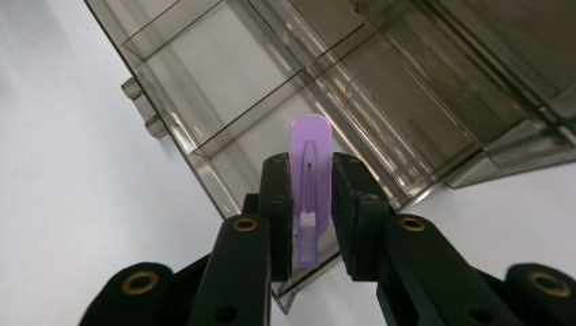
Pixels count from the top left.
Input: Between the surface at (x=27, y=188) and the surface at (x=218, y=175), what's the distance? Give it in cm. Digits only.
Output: 11.0
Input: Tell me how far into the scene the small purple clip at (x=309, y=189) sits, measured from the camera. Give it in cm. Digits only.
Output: 9.3
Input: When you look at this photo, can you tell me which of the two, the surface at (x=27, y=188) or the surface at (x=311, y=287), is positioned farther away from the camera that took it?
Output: surface at (x=27, y=188)
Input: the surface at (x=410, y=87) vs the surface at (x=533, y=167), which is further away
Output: surface at (x=410, y=87)
